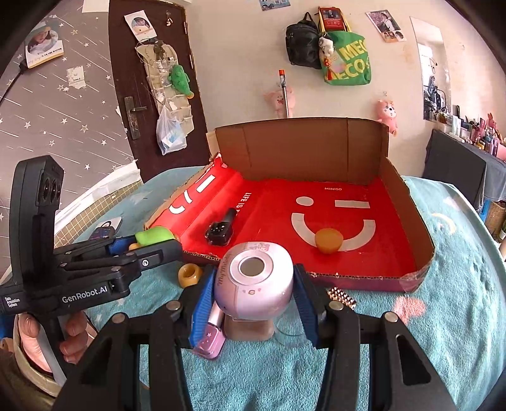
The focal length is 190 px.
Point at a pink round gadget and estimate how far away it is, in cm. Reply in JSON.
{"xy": [253, 283], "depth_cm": 9.8}
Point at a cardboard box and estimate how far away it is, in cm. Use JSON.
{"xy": [327, 168], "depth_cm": 36.4}
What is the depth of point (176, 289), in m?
0.227
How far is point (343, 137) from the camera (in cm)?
31.3
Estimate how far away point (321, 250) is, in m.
0.230
